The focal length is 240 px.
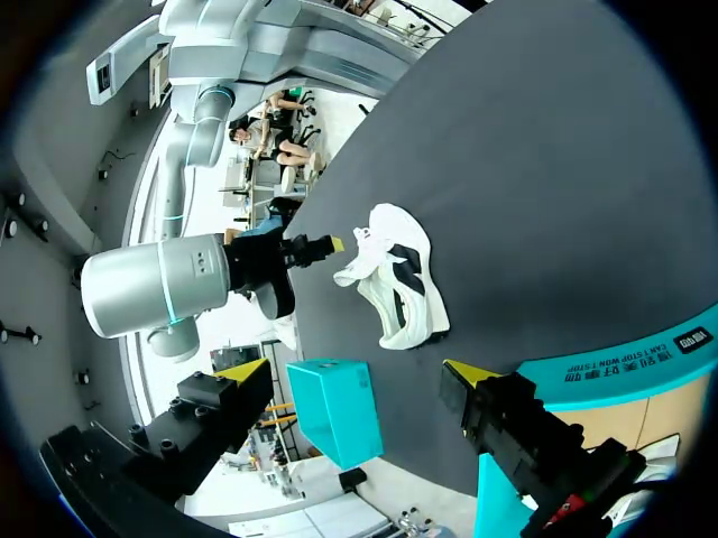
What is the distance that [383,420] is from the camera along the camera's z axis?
0.553 metres

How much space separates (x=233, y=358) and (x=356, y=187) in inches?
102.72

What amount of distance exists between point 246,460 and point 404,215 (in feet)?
12.291

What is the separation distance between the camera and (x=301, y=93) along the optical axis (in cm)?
332.0

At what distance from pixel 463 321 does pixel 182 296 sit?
0.403 m

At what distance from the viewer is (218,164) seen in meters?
3.215

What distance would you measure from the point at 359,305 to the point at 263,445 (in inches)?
126.91

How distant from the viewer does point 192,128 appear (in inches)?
17.74

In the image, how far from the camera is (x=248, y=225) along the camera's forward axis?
9.772 ft

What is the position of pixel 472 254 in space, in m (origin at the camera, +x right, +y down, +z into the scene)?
(0.185, -0.031, 0.347)

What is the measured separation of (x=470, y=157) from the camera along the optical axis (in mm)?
329

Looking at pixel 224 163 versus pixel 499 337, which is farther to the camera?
pixel 224 163

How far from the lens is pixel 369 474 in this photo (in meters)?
2.000

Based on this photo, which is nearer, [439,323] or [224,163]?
[439,323]

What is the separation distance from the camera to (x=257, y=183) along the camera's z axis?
10.229 ft

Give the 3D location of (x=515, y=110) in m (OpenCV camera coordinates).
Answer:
(0.246, -0.256, 0.238)

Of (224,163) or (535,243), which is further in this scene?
(224,163)

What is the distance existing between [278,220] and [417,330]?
2.254 metres

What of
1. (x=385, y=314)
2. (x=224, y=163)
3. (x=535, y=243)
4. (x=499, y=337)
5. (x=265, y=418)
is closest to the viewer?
(x=535, y=243)

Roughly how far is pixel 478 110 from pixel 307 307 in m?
0.900

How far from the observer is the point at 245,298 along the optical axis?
3.007 metres

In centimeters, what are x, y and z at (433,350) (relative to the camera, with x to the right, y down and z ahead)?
(14.6, 14.5, 42.1)

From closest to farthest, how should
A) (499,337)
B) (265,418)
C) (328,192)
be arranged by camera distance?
(499,337) → (328,192) → (265,418)
